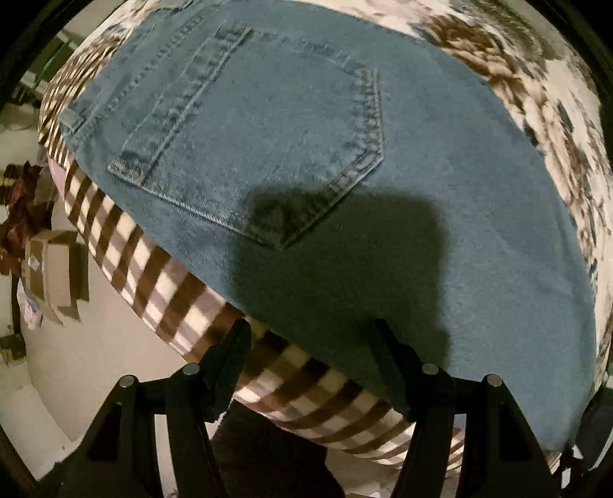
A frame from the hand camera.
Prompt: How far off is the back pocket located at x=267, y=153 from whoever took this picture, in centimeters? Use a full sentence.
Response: The back pocket located at x=267, y=153 lies at roughly 11.1 cm from the camera.

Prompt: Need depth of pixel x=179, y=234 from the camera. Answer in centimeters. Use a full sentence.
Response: In this image, the depth of pixel x=179, y=234 is roughly 11.2 cm.

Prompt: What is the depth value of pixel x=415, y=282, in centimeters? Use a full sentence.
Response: The estimated depth of pixel x=415, y=282 from the camera is 11.5 cm.

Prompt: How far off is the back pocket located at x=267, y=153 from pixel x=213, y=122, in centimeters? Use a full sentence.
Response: The actual distance between pixel x=213, y=122 and the back pocket located at x=267, y=153 is close to 4.0 cm.

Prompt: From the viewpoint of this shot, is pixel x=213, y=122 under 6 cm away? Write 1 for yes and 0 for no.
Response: 0

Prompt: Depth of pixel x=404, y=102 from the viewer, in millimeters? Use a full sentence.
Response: The camera sees pixel x=404, y=102 at a depth of 111 mm.

